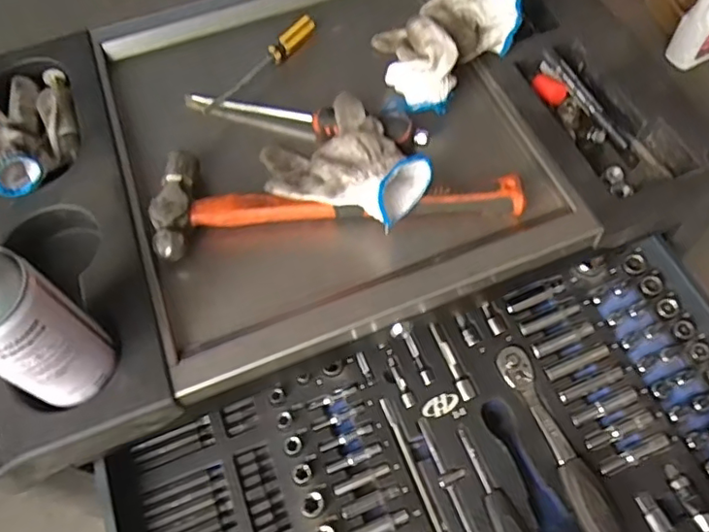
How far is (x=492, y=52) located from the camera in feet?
1.977

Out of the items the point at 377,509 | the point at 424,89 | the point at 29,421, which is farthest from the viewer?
the point at 424,89

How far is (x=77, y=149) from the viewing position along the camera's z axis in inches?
22.89

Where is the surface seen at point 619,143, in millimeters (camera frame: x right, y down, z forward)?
(262, -121, 565)

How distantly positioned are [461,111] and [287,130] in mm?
179

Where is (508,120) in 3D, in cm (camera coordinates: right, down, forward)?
(15.3, -14.3, 57.1)

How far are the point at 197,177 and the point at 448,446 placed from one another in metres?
0.335

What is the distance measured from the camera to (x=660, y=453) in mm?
499

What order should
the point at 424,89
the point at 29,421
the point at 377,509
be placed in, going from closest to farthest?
the point at 29,421 → the point at 377,509 → the point at 424,89

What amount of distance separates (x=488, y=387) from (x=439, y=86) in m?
0.291

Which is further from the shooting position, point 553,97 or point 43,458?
point 553,97

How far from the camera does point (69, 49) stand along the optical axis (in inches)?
25.60

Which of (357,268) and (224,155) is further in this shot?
(224,155)

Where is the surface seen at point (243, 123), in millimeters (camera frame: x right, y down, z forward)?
(-111, -144, 600)

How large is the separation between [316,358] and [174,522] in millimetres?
185

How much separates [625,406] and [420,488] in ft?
0.658

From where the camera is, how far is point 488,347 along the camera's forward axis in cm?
56.1

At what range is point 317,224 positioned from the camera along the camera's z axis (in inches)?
21.14

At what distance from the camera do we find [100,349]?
45.1 cm

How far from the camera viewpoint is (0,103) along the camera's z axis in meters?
0.627

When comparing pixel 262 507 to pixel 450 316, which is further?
pixel 450 316

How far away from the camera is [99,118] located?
596 mm

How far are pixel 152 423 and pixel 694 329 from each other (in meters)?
0.492
